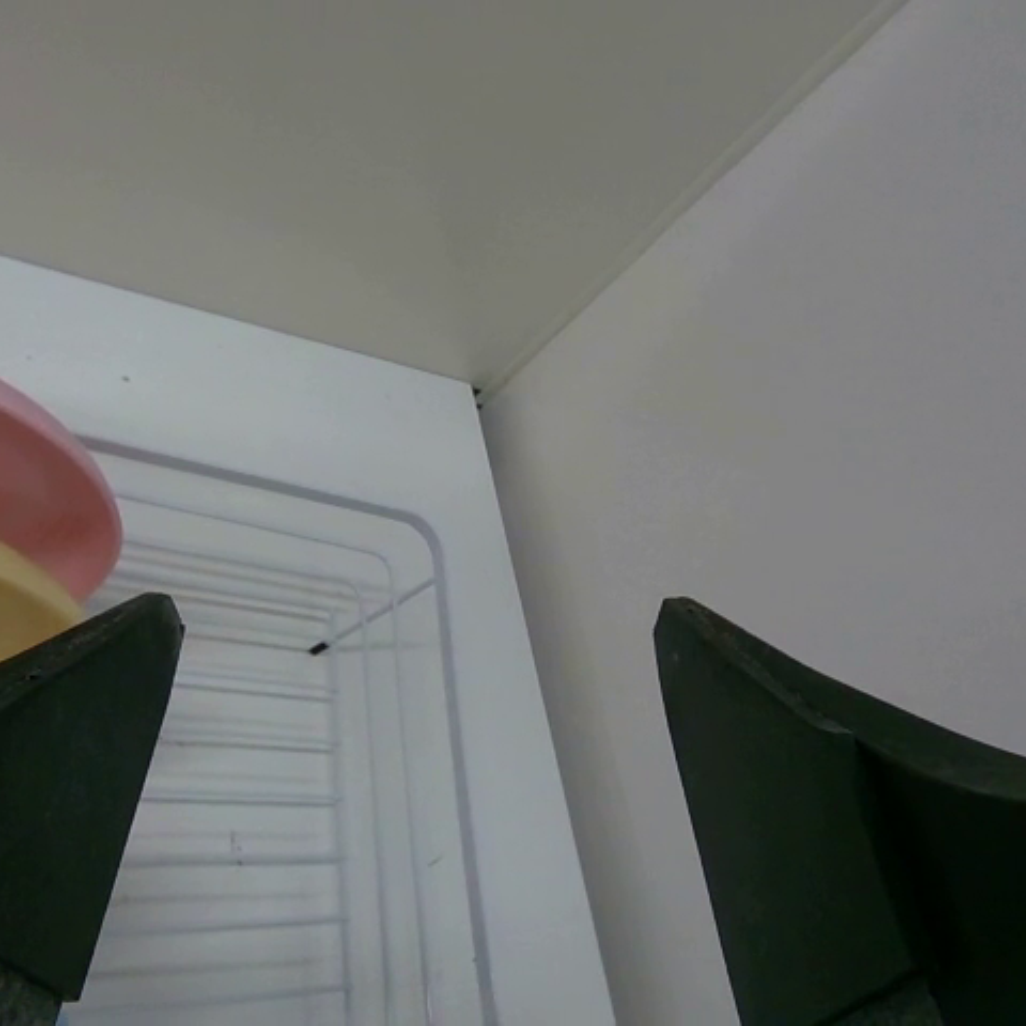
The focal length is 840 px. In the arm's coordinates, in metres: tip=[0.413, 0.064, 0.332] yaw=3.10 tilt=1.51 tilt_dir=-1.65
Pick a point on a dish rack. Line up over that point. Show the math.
Dish rack: at (296, 885)
Where the gripper would land: (68, 905)
Offset right in the picture: about 0.108 m
Offset up in the picture: about 0.021 m
Picture right, in the arm's axes = (cos(yaw), sin(yaw)) = (cos(3.10), sin(3.10)) = (-0.999, 0.042)
Picture up, in the arm's axes = (-sin(yaw), cos(yaw)) = (-0.042, -0.999)
Move = offset right * picture right + offset up * picture up = 0.108 * (-0.999, 0.042) + 0.021 * (-0.042, -0.999) = (-0.109, -0.016) m
Goal = tip + move = (0.413, 0.064) + (-0.109, -0.016) = (0.304, 0.048) m
Length of the move = sqrt((-0.109)^2 + (-0.016)^2) = 0.110 m
Already lined up (within 0.02 m)? 0.110 >= 0.02, so no
